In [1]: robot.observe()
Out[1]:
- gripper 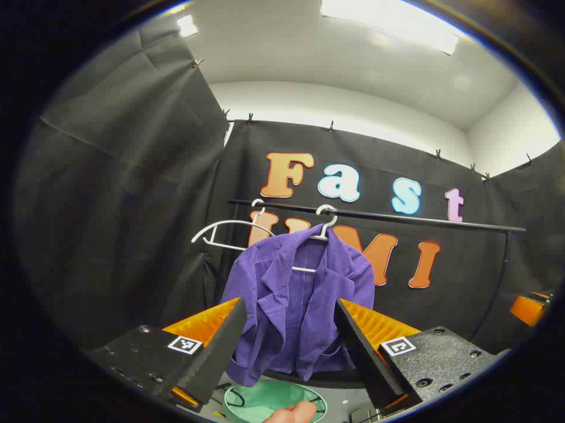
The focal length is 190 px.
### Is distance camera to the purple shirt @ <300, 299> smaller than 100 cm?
yes

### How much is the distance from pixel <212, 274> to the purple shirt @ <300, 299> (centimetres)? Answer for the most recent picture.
71.5 cm

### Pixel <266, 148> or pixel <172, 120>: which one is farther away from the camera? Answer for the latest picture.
pixel <266, 148>

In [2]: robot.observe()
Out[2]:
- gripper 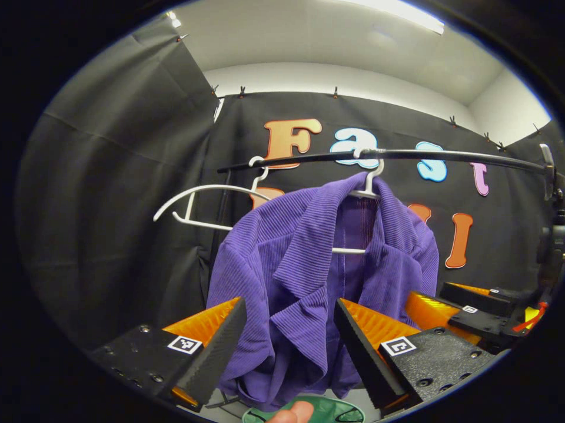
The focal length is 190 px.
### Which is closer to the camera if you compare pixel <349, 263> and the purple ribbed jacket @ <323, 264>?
the purple ribbed jacket @ <323, 264>

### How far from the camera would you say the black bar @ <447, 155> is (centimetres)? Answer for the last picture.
18.6 cm

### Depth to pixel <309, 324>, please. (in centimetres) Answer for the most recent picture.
17.9 cm

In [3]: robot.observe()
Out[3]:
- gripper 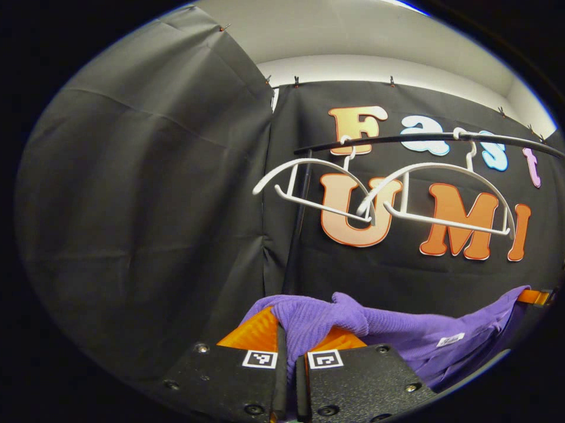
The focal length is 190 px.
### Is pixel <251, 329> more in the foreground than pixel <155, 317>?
yes

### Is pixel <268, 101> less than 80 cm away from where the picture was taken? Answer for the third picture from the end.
no

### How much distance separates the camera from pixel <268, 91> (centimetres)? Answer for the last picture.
88.0 cm

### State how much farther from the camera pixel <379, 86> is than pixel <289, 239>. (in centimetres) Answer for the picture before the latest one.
76.1 cm

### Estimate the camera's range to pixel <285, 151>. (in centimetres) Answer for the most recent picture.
86.3 cm

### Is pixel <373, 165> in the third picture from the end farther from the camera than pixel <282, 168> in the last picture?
yes

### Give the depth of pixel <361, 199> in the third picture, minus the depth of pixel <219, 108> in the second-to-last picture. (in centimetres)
-27.1 cm

